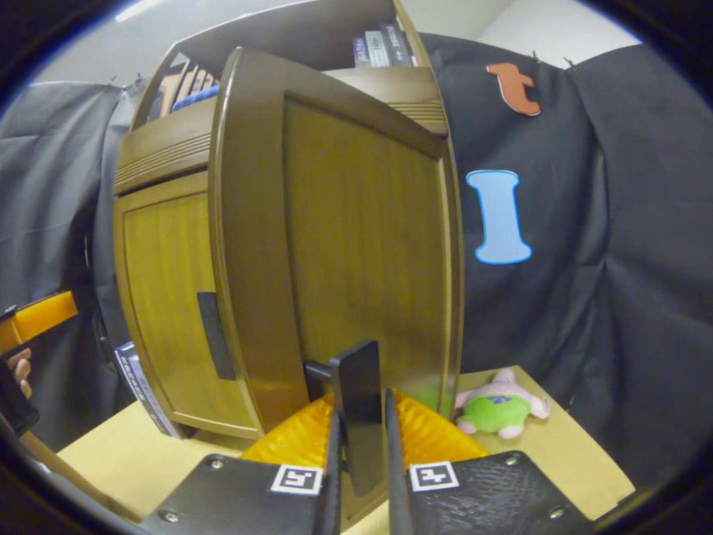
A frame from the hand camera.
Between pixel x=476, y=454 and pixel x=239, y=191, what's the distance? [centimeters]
16.7
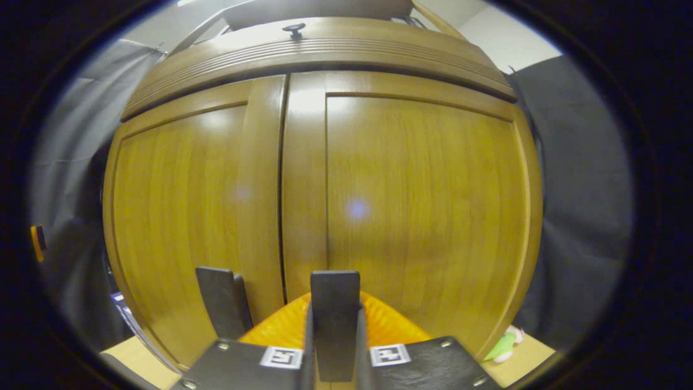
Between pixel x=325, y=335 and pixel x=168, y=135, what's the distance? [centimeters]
23.6
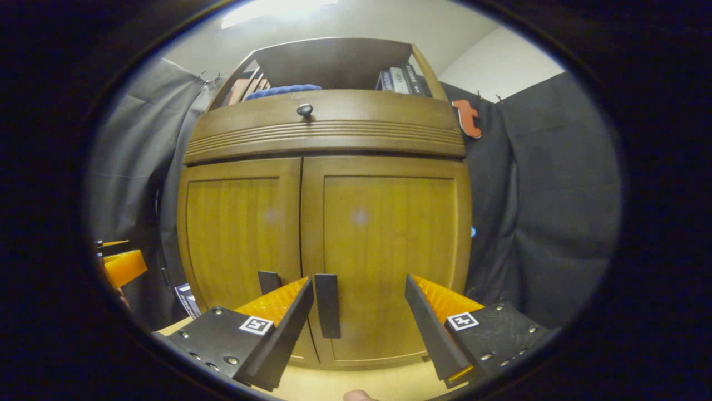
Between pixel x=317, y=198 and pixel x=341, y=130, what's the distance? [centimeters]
12.4
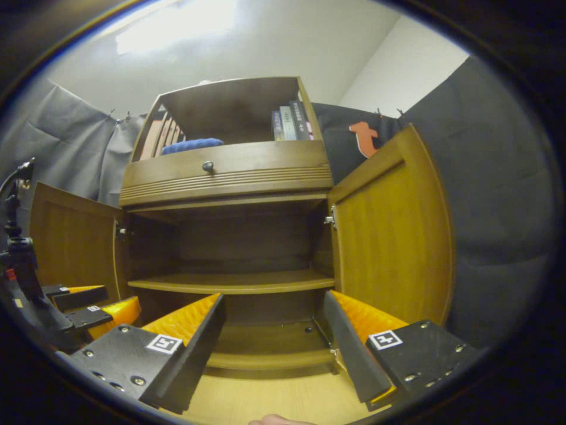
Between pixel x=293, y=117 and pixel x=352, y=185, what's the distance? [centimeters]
44.8
